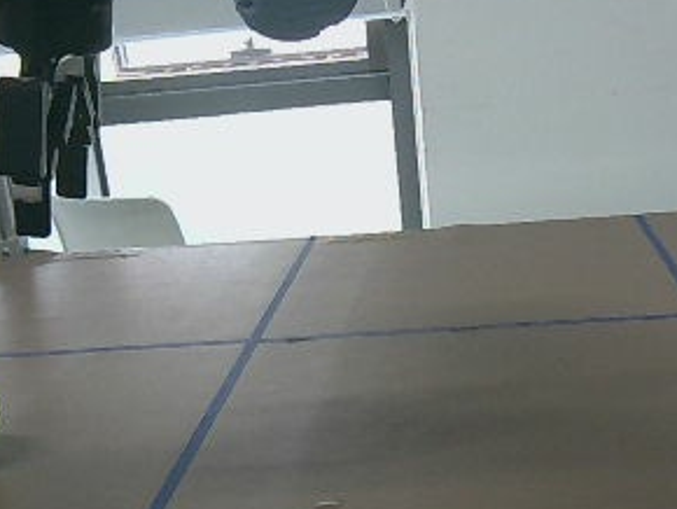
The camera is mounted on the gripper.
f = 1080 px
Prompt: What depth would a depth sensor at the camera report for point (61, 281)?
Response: 1243 millimetres

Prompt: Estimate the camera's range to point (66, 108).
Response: 690 millimetres

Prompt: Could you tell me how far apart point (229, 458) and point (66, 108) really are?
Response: 251 millimetres

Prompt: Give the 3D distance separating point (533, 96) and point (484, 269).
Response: 1370 millimetres

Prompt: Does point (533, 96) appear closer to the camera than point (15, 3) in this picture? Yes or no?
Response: no

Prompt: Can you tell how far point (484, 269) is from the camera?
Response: 1134 millimetres

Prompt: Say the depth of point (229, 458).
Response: 733 millimetres

